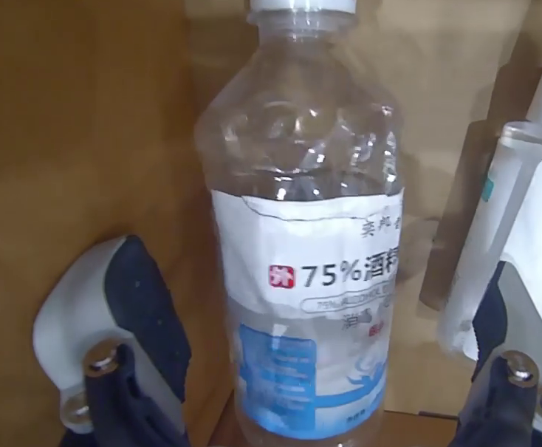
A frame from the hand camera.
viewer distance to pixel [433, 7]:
12.2 cm
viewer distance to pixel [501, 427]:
6.0 cm
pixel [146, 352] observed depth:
8.9 cm
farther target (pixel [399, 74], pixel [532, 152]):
pixel [399, 74]
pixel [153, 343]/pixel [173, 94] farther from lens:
pixel [173, 94]
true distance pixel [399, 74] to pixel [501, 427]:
12.2 cm
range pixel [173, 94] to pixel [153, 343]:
9.6 cm
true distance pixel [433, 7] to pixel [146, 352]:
14.4 cm
